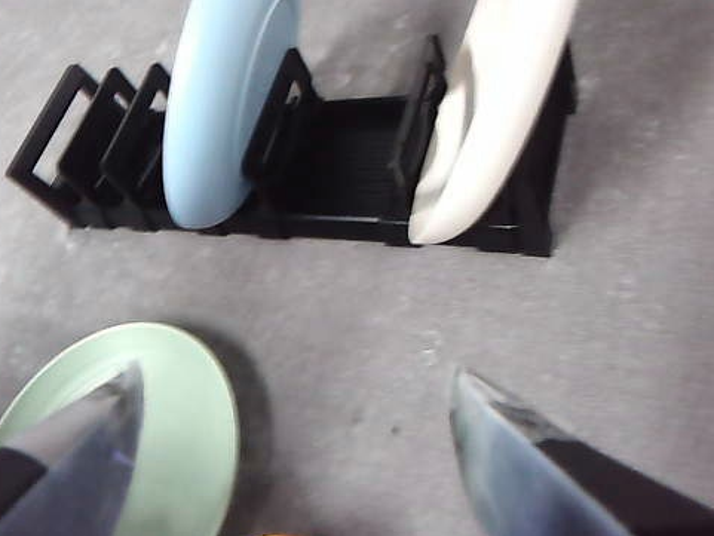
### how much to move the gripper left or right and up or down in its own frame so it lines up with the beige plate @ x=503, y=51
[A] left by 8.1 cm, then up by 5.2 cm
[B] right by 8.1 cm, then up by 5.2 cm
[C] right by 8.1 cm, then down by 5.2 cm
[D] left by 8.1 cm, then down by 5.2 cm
B

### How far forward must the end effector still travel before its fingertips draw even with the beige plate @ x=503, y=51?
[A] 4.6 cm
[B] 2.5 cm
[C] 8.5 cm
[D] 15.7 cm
D

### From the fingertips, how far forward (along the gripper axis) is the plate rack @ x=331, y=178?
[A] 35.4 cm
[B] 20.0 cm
A

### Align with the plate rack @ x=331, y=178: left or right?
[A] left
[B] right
B

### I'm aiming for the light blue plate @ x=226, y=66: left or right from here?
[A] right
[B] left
B

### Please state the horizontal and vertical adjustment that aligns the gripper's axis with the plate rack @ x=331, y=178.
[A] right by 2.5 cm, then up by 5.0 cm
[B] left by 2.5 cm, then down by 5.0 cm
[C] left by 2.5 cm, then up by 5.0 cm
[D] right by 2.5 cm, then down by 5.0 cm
D

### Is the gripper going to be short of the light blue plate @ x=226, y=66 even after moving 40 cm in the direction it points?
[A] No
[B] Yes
A

